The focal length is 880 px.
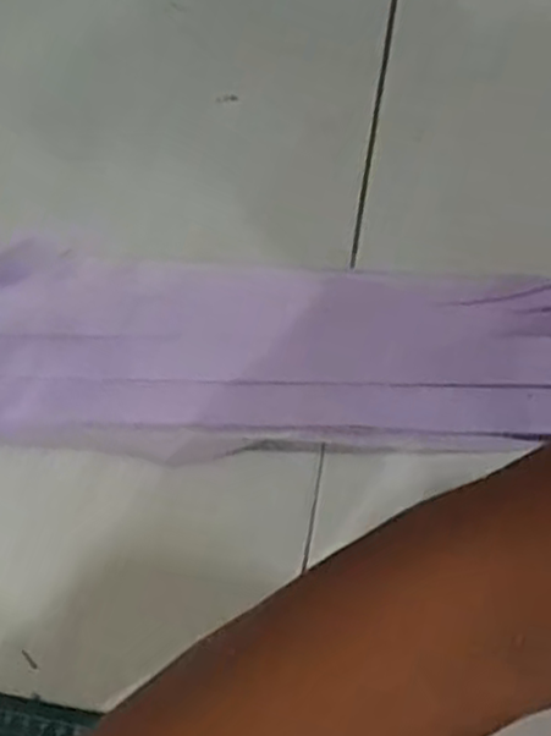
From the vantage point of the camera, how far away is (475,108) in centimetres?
86.2

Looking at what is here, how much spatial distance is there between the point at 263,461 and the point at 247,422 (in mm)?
28

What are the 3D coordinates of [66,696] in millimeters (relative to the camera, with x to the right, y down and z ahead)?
(-119, 187, 481)

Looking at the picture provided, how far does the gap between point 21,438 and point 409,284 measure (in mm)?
278

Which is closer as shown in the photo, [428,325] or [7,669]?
[7,669]

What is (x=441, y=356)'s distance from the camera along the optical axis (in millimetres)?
588

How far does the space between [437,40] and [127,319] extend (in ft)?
1.362

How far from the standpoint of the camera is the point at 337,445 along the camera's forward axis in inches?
22.23

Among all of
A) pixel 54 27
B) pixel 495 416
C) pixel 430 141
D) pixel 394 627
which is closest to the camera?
pixel 394 627

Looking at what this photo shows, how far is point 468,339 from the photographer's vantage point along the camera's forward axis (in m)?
0.592

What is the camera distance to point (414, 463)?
1.874ft

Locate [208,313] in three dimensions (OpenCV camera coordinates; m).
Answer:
(-0.046, -0.035, 0.593)

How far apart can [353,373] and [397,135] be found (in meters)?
0.389

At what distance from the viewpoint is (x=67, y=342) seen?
22.75 inches

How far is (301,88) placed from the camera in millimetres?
775

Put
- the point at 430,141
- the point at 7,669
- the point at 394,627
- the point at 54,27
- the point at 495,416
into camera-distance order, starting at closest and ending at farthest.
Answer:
the point at 394,627, the point at 7,669, the point at 495,416, the point at 54,27, the point at 430,141

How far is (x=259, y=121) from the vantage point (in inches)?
32.15

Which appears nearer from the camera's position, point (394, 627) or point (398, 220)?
point (394, 627)

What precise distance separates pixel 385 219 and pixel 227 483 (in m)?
0.476

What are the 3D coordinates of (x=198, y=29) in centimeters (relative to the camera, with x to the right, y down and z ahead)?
(-6.6, -27.8, 75.6)

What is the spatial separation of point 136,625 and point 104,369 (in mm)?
169

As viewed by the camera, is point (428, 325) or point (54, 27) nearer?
point (428, 325)

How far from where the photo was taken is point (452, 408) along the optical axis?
0.571m
